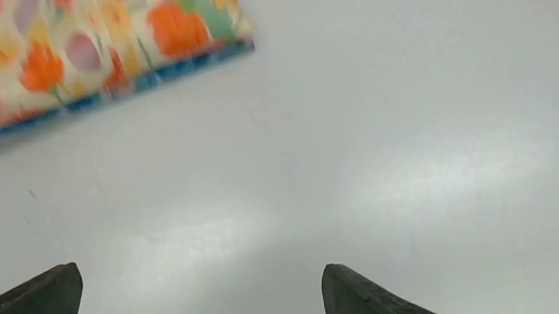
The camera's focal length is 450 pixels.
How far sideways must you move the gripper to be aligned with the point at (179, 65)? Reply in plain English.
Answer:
It comes to 2.1 cm to the left.
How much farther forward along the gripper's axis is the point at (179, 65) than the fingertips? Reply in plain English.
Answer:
Estimated 21.7 cm.
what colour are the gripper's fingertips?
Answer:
black or very dark
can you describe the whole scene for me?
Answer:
a floral cloth item with orange flowers and a blue edge pokes in at the top left, lying on a plain whitish surface. two dark gripper tips show along the bottom, and the rest of the surface is mostly bare with some soft glare.
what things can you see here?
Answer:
patterned fabric, a pale surface, two gripper fingertips
